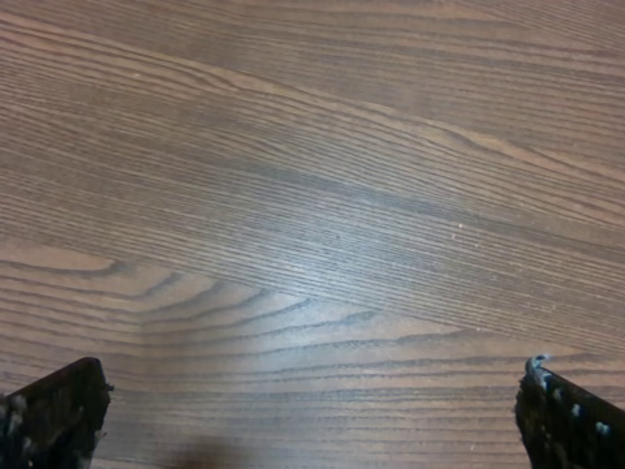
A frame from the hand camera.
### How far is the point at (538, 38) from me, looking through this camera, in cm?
about 39 cm

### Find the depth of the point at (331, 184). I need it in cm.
about 32 cm

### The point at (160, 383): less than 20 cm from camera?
nope

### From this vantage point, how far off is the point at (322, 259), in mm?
about 310 mm

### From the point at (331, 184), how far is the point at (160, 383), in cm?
about 18 cm

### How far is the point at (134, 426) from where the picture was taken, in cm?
about 27 cm

